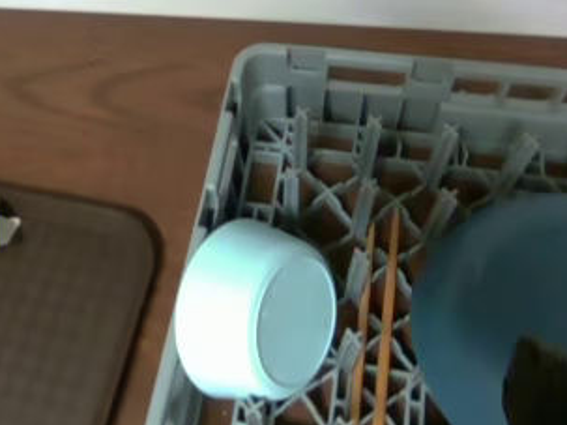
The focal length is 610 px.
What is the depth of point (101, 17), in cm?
66.4
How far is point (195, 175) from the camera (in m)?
0.550
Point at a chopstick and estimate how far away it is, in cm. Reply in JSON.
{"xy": [365, 293], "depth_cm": 45.2}
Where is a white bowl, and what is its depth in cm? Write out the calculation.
Location: (253, 317)
Edge pixels: (255, 221), (255, 394)
Span in pixels = 394 - 221 = 173 px
True span ≈ 10.5 cm
Depth = focal length × true span / span in pixels = 610 × 10.5 / 173 = 37.0 cm
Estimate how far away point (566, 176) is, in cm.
48.8
